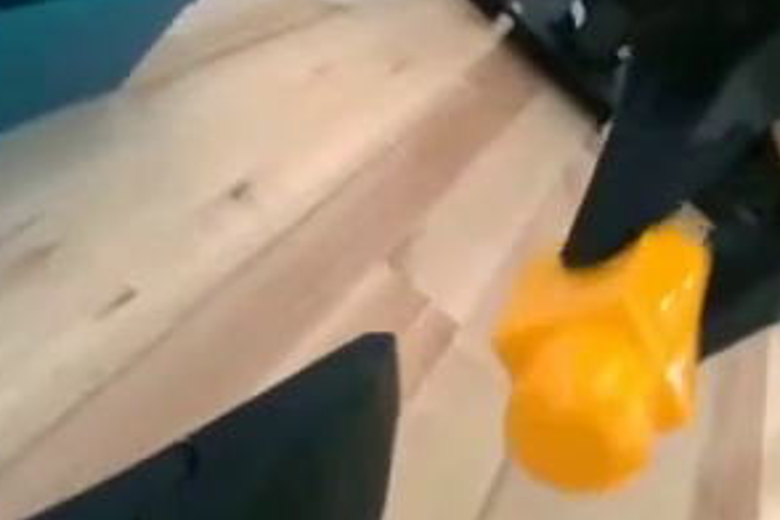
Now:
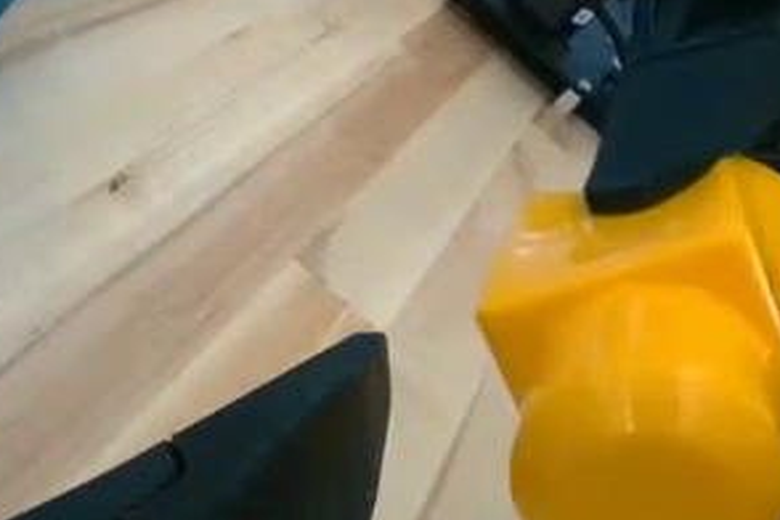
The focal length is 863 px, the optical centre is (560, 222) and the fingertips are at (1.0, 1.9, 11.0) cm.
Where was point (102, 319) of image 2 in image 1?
[233, 302]
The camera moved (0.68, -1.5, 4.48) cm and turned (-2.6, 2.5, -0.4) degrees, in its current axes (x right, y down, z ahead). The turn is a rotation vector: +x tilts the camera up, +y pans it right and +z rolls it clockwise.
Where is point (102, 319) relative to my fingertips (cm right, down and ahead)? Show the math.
Same point in image 1: (233, 302)
Lens distortion: small
Without the rotation = (233, 302) rotated by (2.6, -2.5, 0.4) degrees = (190, 261)
Shift in x = 190 - 102 = 88 px
Pixels from centre = 190 - 560 = -370 px
Depth = (focal length * move right - pixels from centre * move ahead) / shift = (863 * 0.68 - (-370) * 4.48) / 88 = (586.84 - (-1657.6)) / 88 = 2244.44 / 88 = 25.5 cm
Right of the camera = (x - centre x) * depth / focal length = (102 - 560) * 25.5 / 863 = -13.5 cm
Down from the camera = (y - centre y) * depth / focal length = (319 - 222) * 25.5 / 863 = 2.9 cm
From the fingertips = (right, down, depth) - fingertips = (-13.5, 2.9, 25.5) - (1.0, 1.9, 11.0) = (-14.5, 1.0, 14.5) cm
Between the fingers? no
